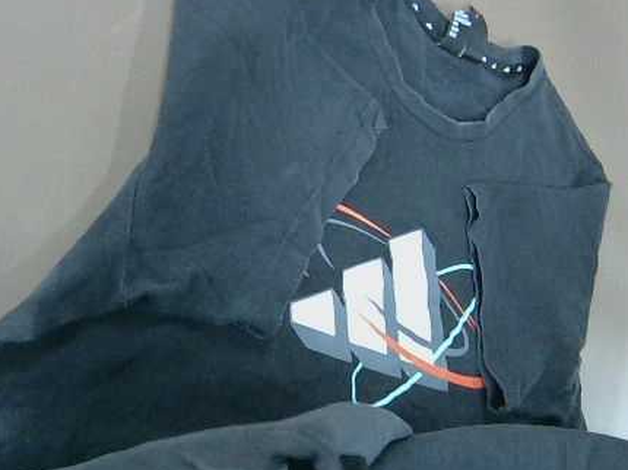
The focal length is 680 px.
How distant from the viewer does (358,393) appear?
15.17 inches

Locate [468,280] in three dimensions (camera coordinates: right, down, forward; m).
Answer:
(0.103, 0.031, 0.464)

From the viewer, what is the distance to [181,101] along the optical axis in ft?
1.138

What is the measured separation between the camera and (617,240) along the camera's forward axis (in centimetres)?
60.5

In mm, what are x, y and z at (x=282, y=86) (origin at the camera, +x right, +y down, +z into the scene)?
(-19, -88, 404)

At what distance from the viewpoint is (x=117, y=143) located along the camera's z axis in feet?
1.089

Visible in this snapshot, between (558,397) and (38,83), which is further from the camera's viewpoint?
(558,397)

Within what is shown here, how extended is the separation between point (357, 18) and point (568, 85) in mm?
238

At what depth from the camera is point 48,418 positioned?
299 mm

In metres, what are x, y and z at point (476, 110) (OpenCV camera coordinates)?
(0.117, -0.090, 0.499)

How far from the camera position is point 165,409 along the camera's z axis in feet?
1.072

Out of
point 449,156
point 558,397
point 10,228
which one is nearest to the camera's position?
point 10,228

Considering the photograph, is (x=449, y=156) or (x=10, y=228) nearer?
(x=10, y=228)

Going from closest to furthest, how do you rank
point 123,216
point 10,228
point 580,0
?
point 10,228 → point 123,216 → point 580,0

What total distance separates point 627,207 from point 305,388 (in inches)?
15.39

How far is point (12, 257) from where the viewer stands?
0.987ft

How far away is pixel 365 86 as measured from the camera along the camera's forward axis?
1.397 ft

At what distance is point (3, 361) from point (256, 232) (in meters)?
0.148

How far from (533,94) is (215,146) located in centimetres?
27.9

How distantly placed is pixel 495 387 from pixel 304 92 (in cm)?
24.0

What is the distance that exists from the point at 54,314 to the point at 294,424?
0.587 ft

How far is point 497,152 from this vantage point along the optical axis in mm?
502

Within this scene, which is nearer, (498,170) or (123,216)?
(123,216)
